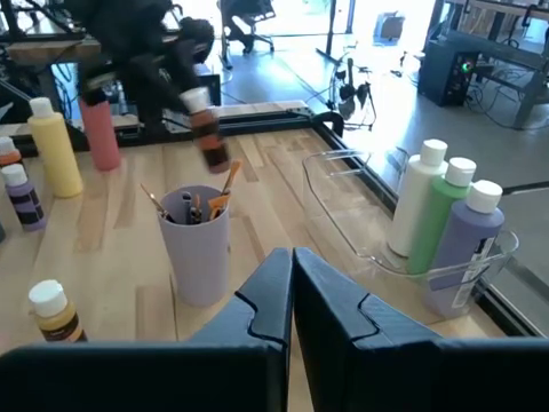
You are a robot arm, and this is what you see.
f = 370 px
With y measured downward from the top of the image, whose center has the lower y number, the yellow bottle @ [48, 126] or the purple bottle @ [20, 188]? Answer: the yellow bottle
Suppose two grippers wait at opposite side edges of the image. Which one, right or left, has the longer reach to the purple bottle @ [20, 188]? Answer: right
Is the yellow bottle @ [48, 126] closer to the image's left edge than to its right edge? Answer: yes
